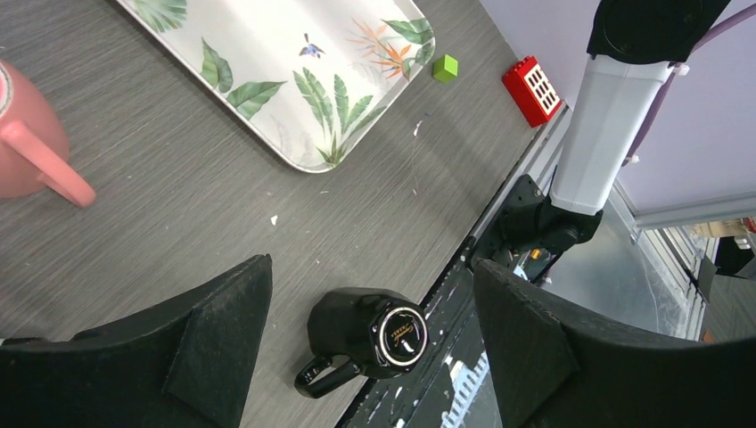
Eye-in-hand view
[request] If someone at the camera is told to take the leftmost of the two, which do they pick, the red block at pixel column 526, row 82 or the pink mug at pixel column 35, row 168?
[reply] The pink mug.
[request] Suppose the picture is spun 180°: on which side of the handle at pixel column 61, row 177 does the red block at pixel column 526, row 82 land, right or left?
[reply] Left.
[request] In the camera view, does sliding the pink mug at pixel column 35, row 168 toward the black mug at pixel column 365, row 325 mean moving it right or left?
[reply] Right.
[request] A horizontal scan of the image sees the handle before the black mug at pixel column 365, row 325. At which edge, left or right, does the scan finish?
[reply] Right.
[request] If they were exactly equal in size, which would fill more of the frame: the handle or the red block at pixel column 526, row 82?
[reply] The handle.
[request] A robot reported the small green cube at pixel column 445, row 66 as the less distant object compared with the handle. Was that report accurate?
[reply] No.
